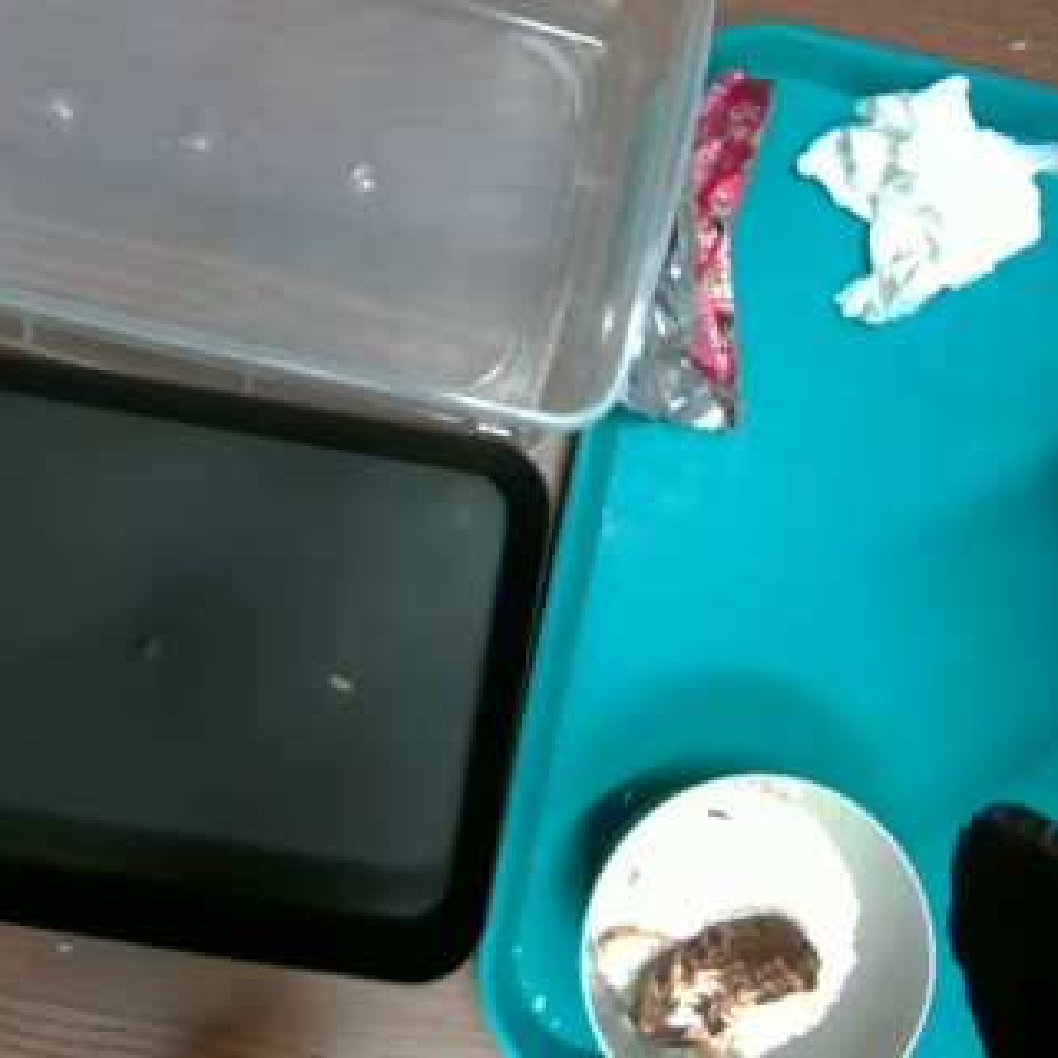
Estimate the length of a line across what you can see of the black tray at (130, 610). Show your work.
Real size ≈ 19.8 cm
Edges: (66, 928), (162, 385)
Size in pixels = √((162 − 66)² + (928 − 385)²) = 551 px
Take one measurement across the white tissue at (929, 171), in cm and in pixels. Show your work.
Real size ≈ 7.7 cm
Edges: (891, 94), (981, 275)
Size in pixels = √((981 − 891)² + (275 − 94)²) = 202 px
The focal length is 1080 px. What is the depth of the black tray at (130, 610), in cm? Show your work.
Depth = focal length × real size ÷ size in pixels = 1080 × 19.8 ÷ 551 = 38.8 cm
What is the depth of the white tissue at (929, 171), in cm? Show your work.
Depth = focal length × real size ÷ size in pixels = 1080 × 7.7 ÷ 202 = 41.2 cm
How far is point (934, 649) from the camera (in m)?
0.416
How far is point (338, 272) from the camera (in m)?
0.412
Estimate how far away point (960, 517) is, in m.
0.421
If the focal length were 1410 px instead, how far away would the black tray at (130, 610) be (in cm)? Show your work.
Depth = focal length × real size ÷ size in pixels = 1410 × 19.8 ÷ 551 = 50.7 cm
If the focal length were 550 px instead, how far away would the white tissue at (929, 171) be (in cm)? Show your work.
Depth = focal length × real size ÷ size in pixels = 550 × 7.7 ÷ 202 = 21.0 cm
